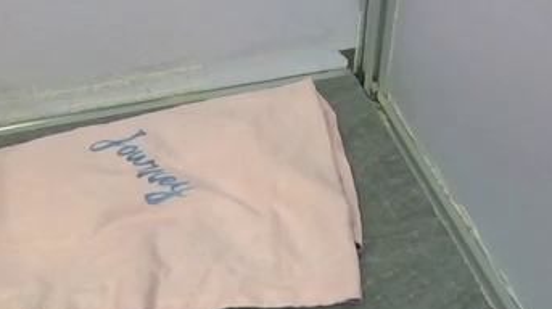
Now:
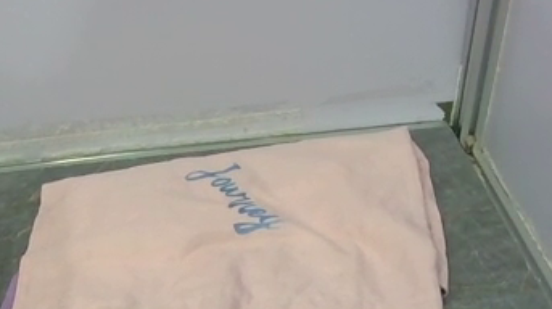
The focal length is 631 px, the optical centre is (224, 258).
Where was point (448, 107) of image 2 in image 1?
[350, 54]
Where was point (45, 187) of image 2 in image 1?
out of view
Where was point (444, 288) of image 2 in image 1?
[359, 243]
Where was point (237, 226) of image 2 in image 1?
[148, 196]
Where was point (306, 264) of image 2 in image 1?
[222, 231]
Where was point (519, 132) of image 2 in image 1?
[420, 78]
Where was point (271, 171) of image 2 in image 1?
[178, 135]
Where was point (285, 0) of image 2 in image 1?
out of view
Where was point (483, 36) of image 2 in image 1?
out of view
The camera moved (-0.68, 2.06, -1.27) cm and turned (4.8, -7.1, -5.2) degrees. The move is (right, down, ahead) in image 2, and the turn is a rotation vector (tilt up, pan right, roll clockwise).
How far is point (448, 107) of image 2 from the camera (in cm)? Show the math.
Same point in image 1: (350, 54)
Lens distortion: small
Corrected for the turn = (350, 54) rotated by (-4.8, 7.1, 5.2) degrees = (446, 121)
Disparity in y = 121 - 107 = 14 px
Pixels from centre = 121 - 258 = -137 px
Depth = (focal length * move down - pixels from centre * move ahead) / disparity = (631 * 2.06 - (-137) * (-1.27)) / 14 = (1299.86 - 173.99) / 14 = 1125.87 / 14 = 80.4 cm
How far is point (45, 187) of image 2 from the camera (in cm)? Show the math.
Same point in image 1: out of view, so can't triangulate
Depth: about 72.2 cm
